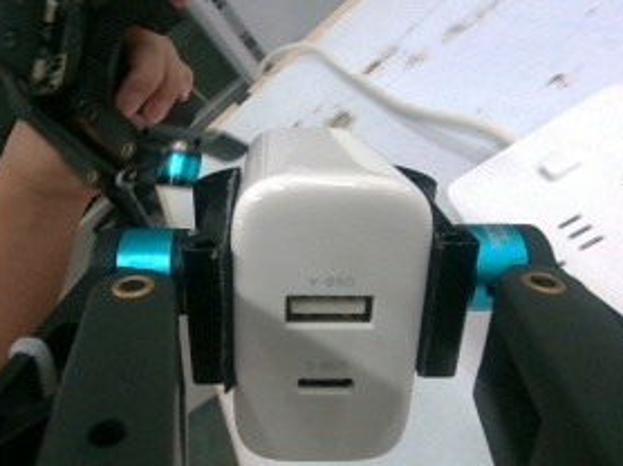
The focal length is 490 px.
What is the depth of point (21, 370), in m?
0.07
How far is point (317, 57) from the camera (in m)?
0.49
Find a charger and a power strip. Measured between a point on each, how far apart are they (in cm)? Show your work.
Charger: pixel (332, 218), depth ≈ 8.1 cm
Power strip: pixel (621, 178), depth ≈ 17.8 cm
Offset in the image plane ≈ 12.0 cm
Depth offset = 17.8 − 8.1 = 9.7 cm
Distance = √(offset in the image plane² + depth offset²) = √(12.0² + 9.7²) = 15.4 cm
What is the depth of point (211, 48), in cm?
181.2
